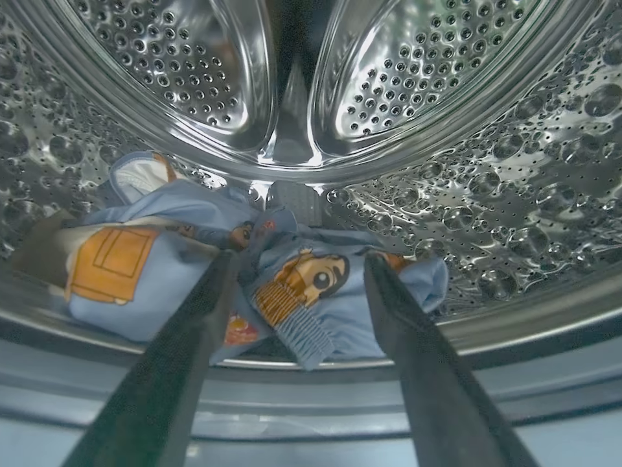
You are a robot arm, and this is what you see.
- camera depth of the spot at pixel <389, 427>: 14.4cm.
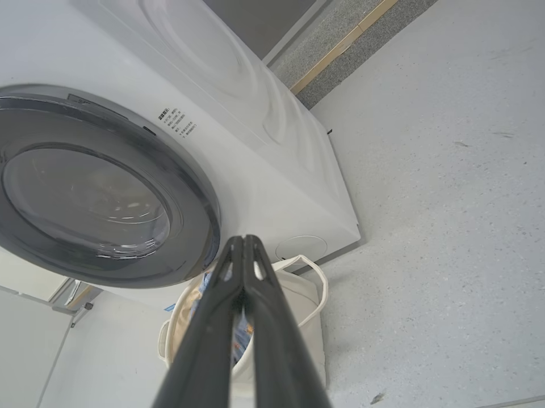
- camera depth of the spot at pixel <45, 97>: 31.3cm.
